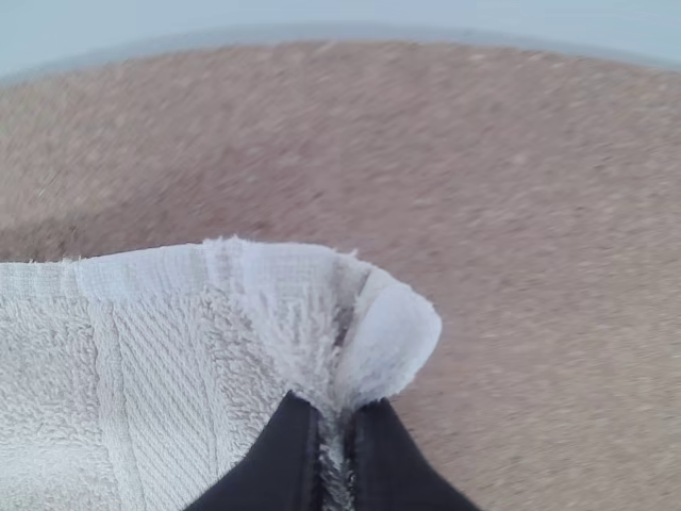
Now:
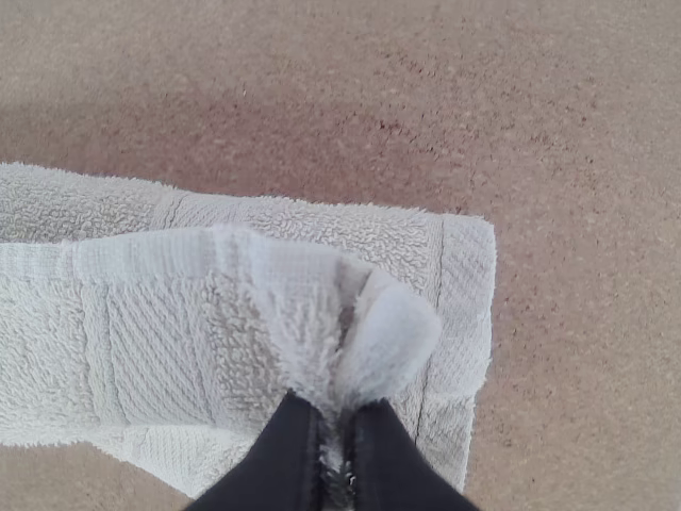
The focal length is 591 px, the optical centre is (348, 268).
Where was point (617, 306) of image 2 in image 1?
out of view
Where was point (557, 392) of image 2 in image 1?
out of view
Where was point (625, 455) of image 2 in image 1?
out of view
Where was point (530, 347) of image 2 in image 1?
out of view
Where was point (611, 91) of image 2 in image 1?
out of view
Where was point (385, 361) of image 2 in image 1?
moved
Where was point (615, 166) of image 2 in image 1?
out of view
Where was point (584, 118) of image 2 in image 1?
out of view
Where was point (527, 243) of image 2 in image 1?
out of view
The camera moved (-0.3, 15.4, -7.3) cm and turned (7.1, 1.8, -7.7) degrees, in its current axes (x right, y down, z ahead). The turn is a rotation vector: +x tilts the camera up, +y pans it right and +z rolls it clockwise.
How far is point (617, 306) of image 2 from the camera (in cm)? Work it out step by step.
In image 1: out of view, so can't triangulate
Estimated depth ≈ 17.6 cm
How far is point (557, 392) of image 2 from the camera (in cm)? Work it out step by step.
In image 1: out of view, so can't triangulate
Estimated depth ≈ 17.3 cm
